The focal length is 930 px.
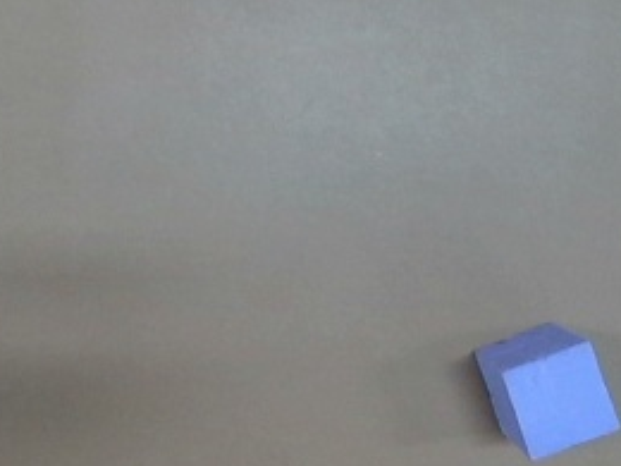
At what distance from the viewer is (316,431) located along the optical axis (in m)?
0.636

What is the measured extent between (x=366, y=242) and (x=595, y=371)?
0.529 feet

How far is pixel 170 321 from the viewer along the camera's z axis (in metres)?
0.618

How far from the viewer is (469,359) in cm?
64.4

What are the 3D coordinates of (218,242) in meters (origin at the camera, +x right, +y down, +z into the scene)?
(-0.062, 0.006, 0.617)

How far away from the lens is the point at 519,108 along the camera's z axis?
2.075 ft

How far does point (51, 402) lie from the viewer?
0.613 metres

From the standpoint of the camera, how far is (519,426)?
591 mm

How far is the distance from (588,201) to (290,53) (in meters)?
0.223

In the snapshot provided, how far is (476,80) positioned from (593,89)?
0.079m

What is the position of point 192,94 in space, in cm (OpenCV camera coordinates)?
(-7.9, -9.2, 60.5)

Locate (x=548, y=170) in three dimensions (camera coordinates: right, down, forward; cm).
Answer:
(15.7, -4.2, 63.9)

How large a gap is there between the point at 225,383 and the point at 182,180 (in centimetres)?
14.0

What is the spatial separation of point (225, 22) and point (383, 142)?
0.131 metres

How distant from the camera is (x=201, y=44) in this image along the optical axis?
60.3cm

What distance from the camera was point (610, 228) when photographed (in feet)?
2.123

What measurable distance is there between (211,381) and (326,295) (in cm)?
9.6

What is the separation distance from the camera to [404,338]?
0.637 metres
